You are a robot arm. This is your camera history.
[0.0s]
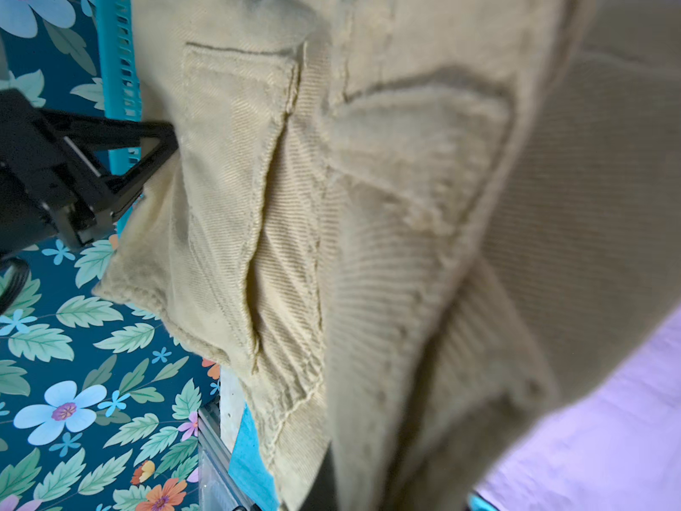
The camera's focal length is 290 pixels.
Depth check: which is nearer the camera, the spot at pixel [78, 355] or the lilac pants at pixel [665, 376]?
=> the lilac pants at pixel [665, 376]
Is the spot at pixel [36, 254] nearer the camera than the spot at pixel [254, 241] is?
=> no
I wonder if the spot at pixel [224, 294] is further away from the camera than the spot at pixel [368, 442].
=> yes
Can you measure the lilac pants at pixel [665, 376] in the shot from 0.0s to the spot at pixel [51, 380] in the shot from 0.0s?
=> 659mm
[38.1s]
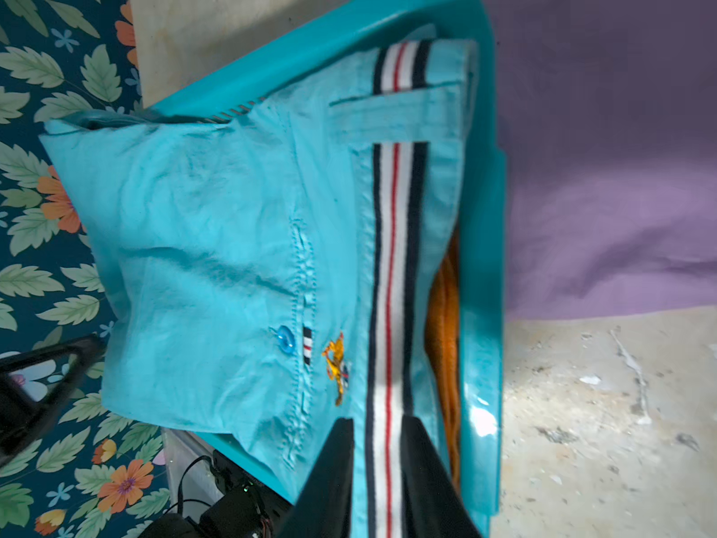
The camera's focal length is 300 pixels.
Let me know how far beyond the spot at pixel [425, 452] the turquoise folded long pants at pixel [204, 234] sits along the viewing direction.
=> 126mm
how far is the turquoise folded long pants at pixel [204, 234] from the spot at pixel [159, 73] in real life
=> 328mm
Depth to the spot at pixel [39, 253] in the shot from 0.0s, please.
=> 404mm
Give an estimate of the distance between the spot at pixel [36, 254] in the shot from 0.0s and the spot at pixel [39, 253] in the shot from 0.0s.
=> 3mm
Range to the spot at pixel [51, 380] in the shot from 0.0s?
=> 450mm
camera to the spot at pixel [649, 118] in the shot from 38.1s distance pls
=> 139mm
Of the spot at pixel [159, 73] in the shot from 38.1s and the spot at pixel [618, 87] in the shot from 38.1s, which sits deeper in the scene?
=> the spot at pixel [159, 73] in the shot from 38.1s
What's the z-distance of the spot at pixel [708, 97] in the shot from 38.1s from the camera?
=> 128mm
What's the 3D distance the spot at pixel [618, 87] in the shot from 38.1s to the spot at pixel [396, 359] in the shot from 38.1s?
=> 166mm
